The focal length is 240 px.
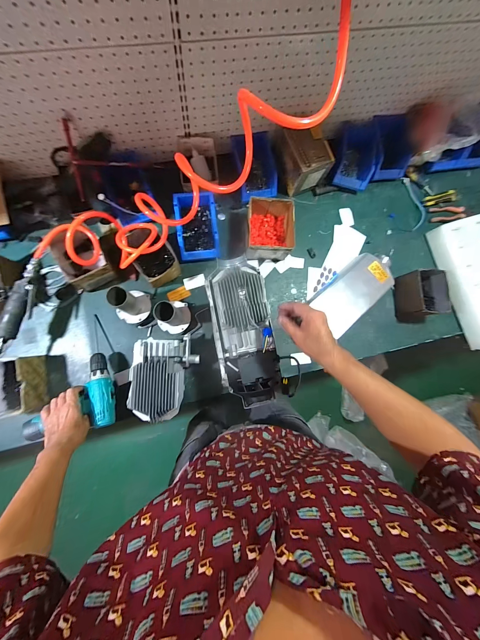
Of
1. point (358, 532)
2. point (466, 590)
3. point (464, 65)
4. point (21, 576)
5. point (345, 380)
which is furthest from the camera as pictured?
point (464, 65)

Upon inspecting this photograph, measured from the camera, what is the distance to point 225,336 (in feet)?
1.959

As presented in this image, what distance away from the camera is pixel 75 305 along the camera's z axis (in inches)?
27.89

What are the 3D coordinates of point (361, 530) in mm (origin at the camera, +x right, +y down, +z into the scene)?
(104, 180, 210)

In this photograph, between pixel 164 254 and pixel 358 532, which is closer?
pixel 358 532

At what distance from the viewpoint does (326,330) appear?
0.457 metres

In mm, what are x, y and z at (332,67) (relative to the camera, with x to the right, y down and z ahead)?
(229, -624, 604)

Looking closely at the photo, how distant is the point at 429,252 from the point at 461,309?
221 millimetres

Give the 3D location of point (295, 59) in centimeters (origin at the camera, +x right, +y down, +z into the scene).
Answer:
(12.8, -60.4, 56.8)

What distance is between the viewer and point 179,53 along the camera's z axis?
506mm

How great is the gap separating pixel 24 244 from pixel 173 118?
0.557 meters

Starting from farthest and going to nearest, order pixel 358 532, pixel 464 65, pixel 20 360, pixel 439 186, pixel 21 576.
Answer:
pixel 439 186 > pixel 464 65 > pixel 20 360 > pixel 21 576 > pixel 358 532

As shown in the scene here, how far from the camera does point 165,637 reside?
0.542 feet

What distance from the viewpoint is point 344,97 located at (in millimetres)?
693

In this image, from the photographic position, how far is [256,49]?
530 mm

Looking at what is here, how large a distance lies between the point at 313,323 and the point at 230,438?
26.0cm

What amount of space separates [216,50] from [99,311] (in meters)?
0.678

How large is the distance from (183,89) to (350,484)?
821mm

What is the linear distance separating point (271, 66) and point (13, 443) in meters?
1.188

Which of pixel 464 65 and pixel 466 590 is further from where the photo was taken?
pixel 464 65

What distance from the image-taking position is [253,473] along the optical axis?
1.024 feet

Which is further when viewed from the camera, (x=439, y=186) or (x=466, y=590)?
(x=439, y=186)

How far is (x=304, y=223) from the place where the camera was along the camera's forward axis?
825mm
